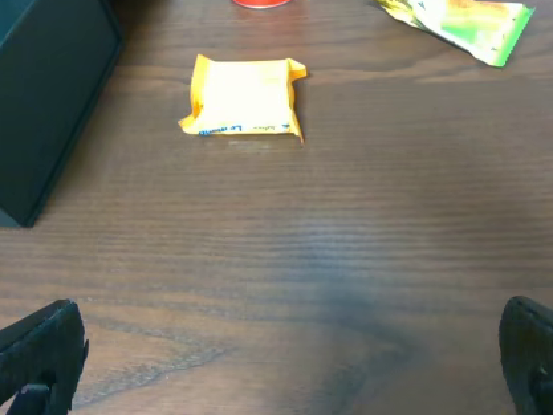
- To back away from the yellow-green snack packet seen at (479, 24), should the gripper move toward the left or right side of the image?
a. right
b. left
- b
- If the yellow snack packet seen at (243, 92) is dragged toward the yellow-green snack packet seen at (479, 24), which side of the yellow snack packet seen at (243, 92) trails, right or left?
a. right
b. left
- b
